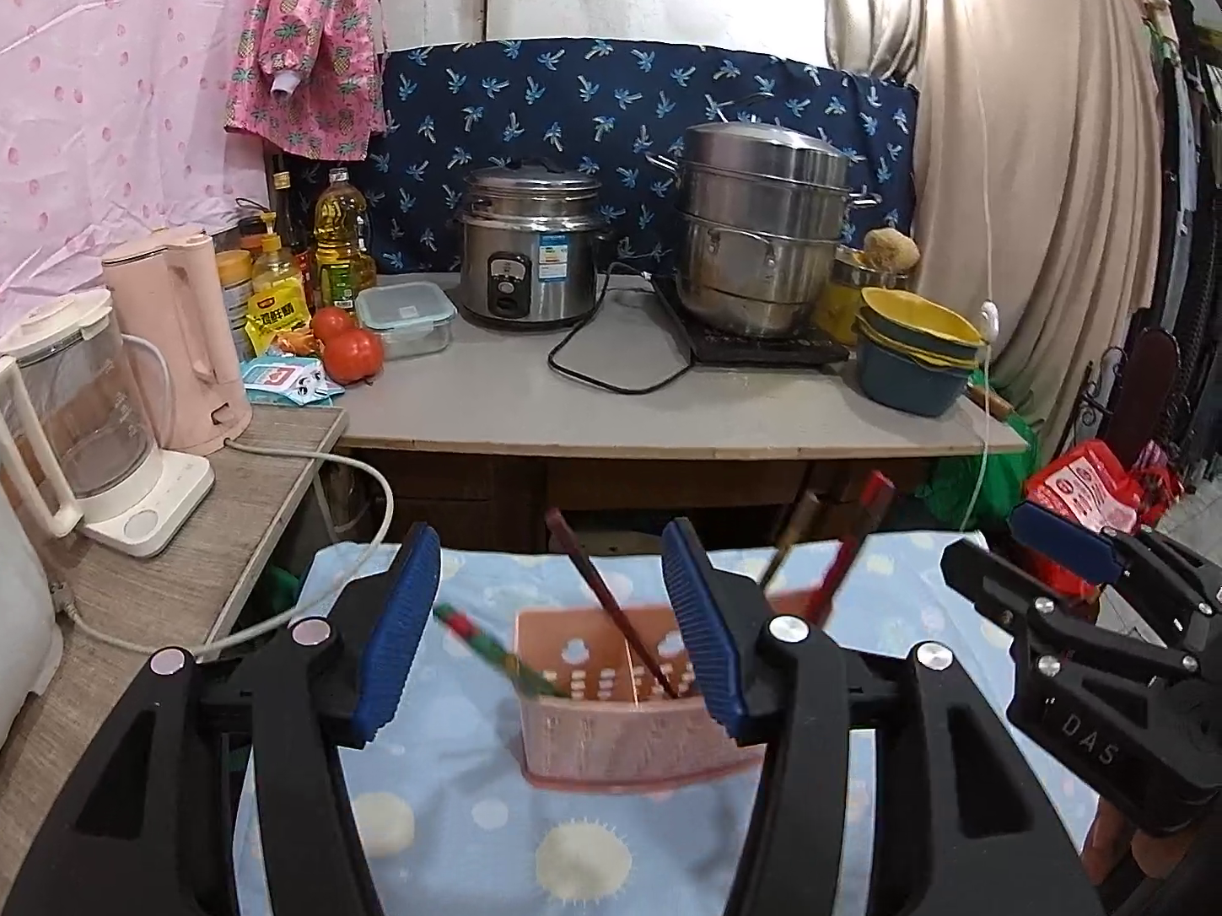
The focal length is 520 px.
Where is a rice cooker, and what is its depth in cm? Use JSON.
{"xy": [531, 252], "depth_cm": 79.0}
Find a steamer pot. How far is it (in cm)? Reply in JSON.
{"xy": [767, 244], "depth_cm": 67.8}
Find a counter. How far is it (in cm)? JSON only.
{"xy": [675, 412], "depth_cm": 66.4}
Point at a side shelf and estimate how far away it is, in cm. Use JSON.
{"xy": [152, 573], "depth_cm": 34.3}
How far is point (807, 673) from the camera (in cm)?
6.4
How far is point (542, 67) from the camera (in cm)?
88.4
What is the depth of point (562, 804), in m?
0.27
